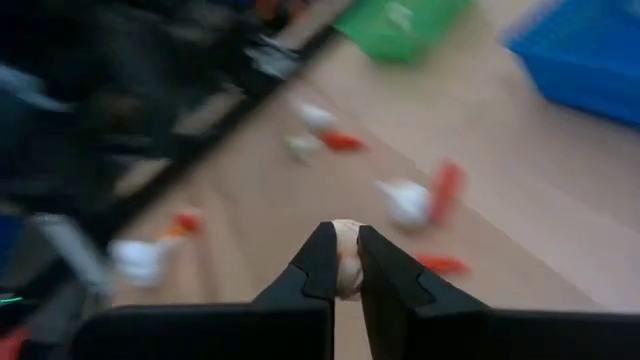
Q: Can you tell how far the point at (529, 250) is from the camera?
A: About 21 cm.
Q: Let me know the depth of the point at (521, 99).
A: Roughly 28 cm from the viewpoint.
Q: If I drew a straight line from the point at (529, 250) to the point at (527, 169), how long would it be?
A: Straight line: 7 cm.
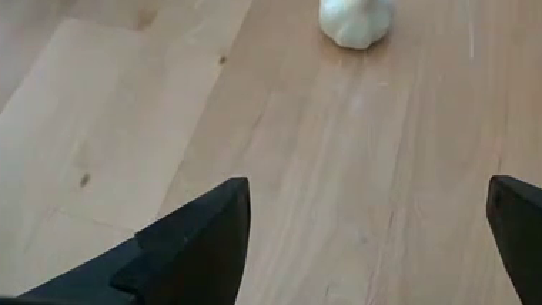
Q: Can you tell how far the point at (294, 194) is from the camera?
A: About 20 cm.
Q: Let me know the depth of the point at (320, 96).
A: Roughly 22 cm from the viewpoint.
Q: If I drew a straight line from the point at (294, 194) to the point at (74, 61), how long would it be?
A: Straight line: 13 cm.
